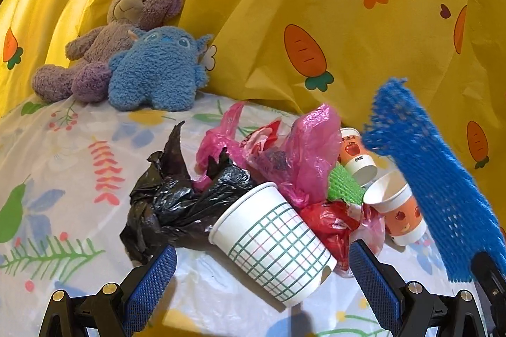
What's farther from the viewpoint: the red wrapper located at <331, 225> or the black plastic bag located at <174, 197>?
The red wrapper is further.
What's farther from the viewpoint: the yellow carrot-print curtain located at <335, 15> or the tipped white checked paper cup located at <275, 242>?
The yellow carrot-print curtain is further.
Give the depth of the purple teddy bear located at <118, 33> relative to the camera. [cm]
Its depth is about 30.0 centimeters.
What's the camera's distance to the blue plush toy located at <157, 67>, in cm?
The blue plush toy located at <157, 67> sits about 28.9 centimeters away.
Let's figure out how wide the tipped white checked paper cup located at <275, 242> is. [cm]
Just about 5.4 centimeters.
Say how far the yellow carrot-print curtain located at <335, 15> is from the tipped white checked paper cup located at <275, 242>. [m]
0.466 meters
